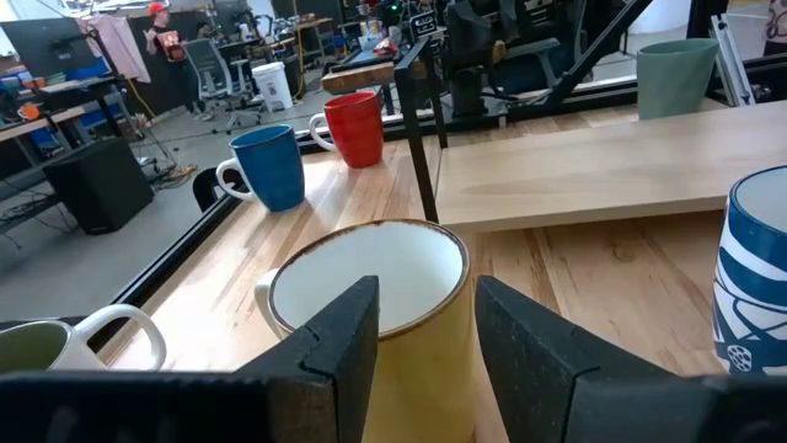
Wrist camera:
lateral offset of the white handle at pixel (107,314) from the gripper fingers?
Left: 0.209 m.
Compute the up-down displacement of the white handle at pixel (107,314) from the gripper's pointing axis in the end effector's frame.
Down: 0.095 m.
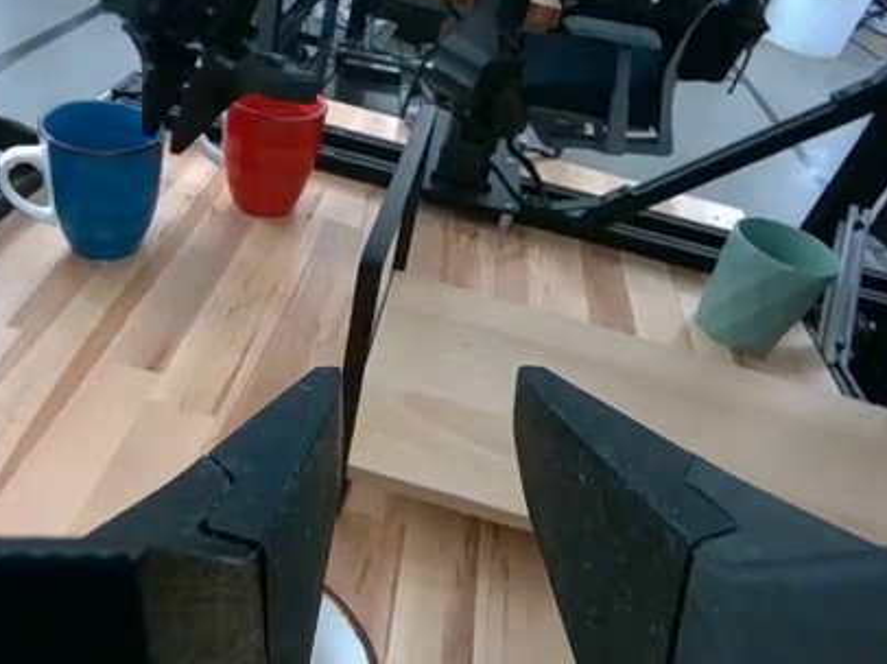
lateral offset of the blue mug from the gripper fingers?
Left: 0.206 m.
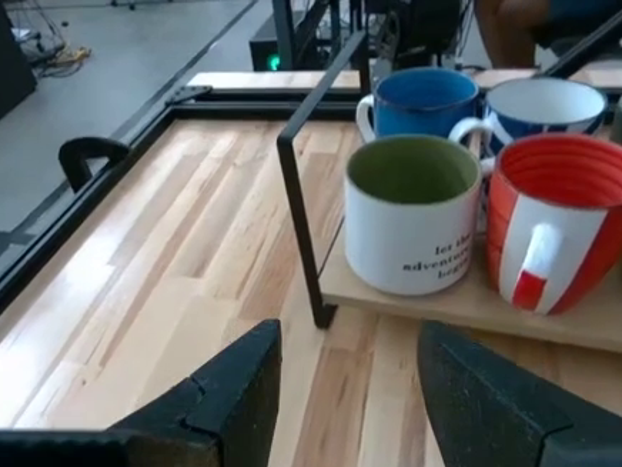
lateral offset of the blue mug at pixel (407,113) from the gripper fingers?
Right: 0.062 m.
